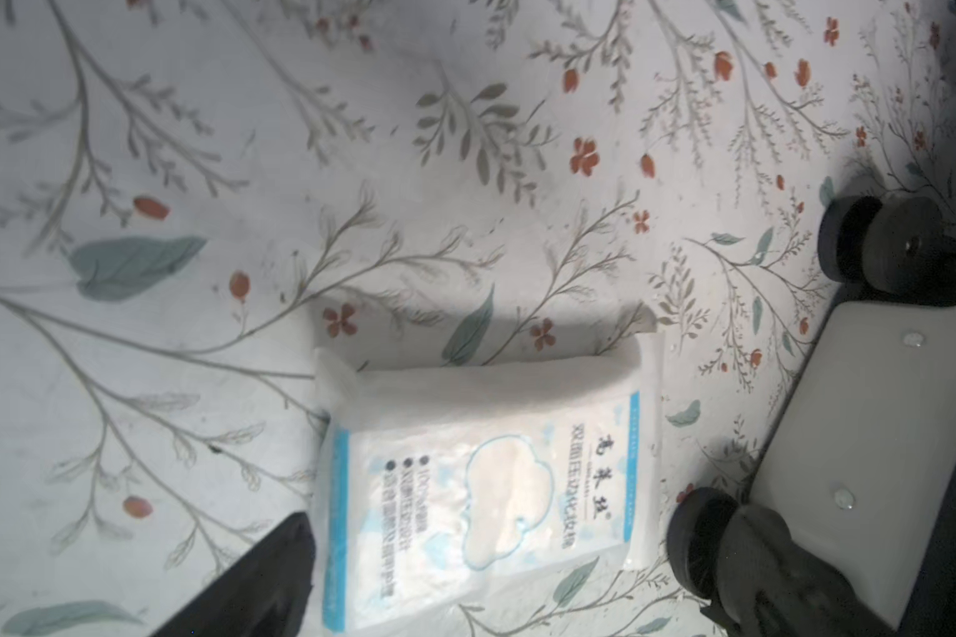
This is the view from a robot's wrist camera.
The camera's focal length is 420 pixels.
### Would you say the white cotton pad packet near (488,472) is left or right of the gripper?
left

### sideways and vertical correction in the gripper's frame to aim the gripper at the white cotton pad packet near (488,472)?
left by 10 millimetres, down by 36 millimetres

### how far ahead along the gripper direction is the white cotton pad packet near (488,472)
49 millimetres

